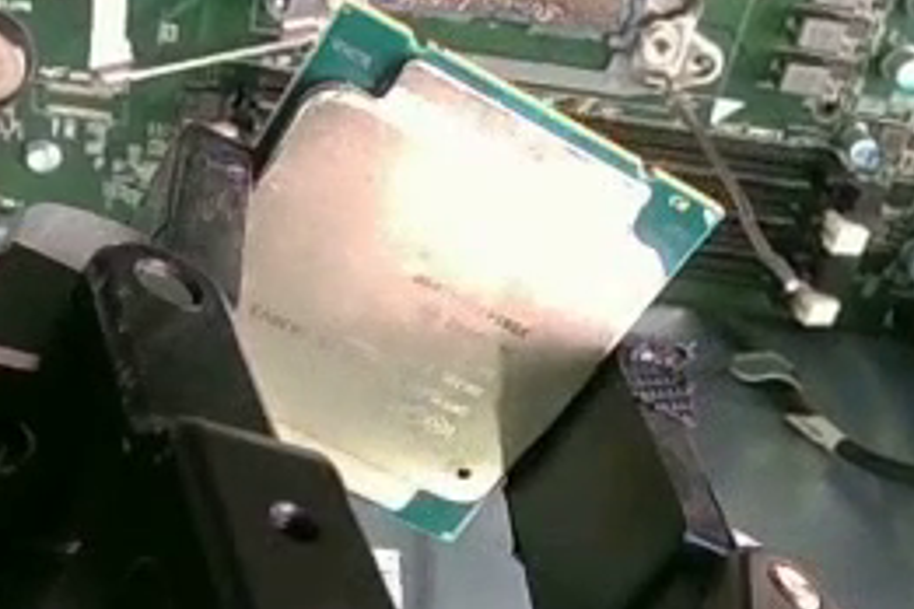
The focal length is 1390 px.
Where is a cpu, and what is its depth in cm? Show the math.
Pixel: (467, 299)
Opposite edges: (250, 182), (587, 377)
Size in pixels = √((587 − 250)² + (377 − 182)²) = 389 px
Physical size ≈ 4.2 cm
Distance = focal length × physical size / size in pixels = 1390 × 4.2 / 389 = 15.0 cm
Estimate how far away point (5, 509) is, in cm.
11.2
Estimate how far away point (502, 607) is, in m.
0.255
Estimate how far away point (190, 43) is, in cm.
31.2
